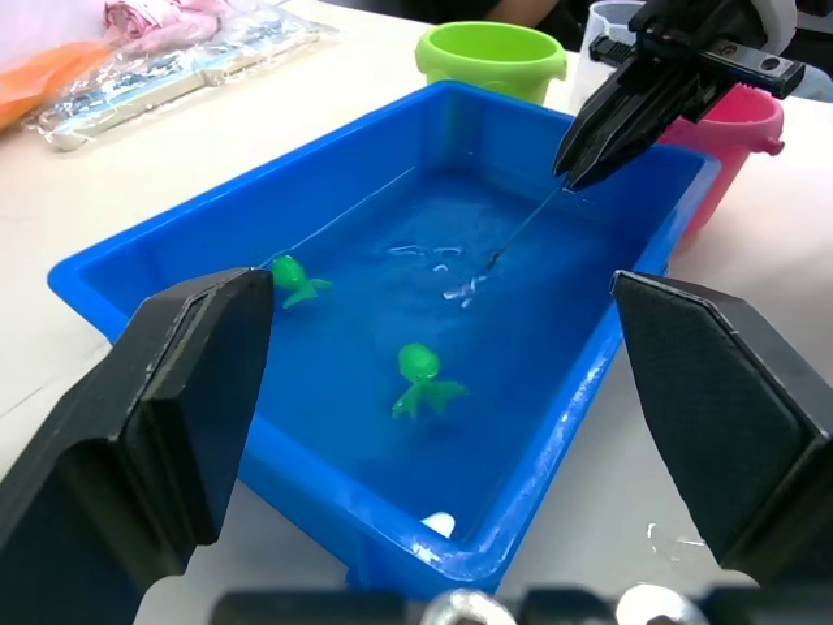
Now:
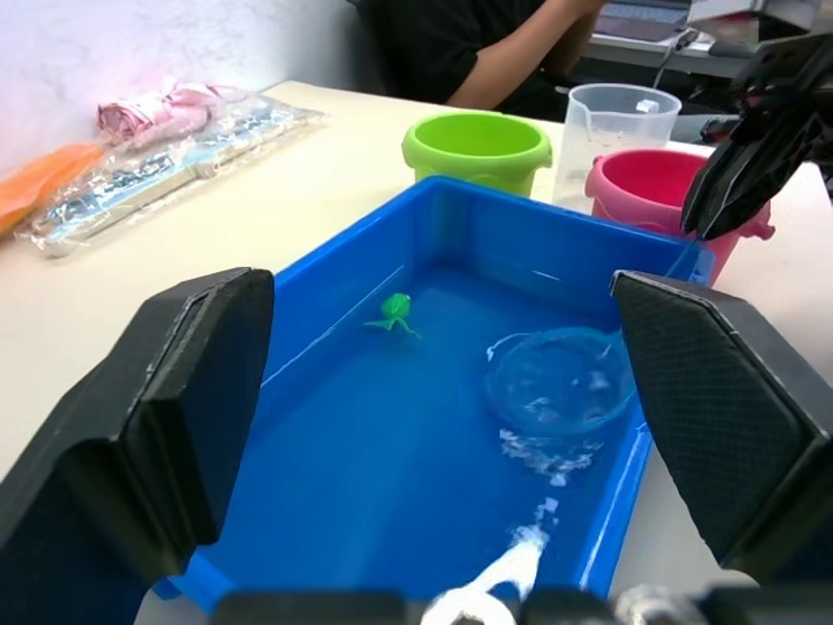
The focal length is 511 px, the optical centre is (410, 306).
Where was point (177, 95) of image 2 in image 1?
[186, 0]
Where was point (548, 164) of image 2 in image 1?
[563, 77]
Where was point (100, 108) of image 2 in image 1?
[107, 6]
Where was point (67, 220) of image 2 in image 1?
[74, 114]
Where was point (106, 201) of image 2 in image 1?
[113, 97]
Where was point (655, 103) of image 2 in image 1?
hidden
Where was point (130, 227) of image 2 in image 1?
[138, 127]
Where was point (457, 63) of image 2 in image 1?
out of view
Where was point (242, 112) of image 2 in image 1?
[253, 22]
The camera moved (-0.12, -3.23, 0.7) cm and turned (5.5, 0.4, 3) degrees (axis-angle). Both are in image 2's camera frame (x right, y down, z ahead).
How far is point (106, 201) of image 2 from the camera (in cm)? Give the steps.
Same point in image 1: (113, 97)
Lens distortion: small
Corrected for the turn = (113, 97) rotated by (-5.5, -0.4, -3) degrees = (109, 167)
Disparity in y = 167 − 201 = -34 px
Pixels from centre = 167 − 306 = -139 px
Depth = (focal length × move down − pixels from centre × move ahead) / disparity = (511 × (-3.23) − (-139) × 0.7) / (-34) = (-1650.53 − (-97.3)) / (-34) = -1553.23 / (-34) = 45.7 cm
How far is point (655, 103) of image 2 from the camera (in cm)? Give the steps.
Same point in image 1: hidden, so can't triangulate
Estimated depth ≈ 41.2 cm
